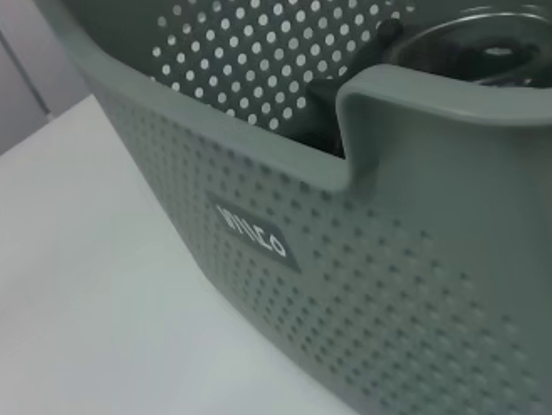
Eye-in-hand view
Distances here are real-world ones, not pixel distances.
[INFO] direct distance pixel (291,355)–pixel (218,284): 2.7in
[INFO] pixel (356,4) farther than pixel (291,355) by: 5.0in
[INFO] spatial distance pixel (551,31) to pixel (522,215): 9.1in
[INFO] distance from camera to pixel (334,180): 10.3in
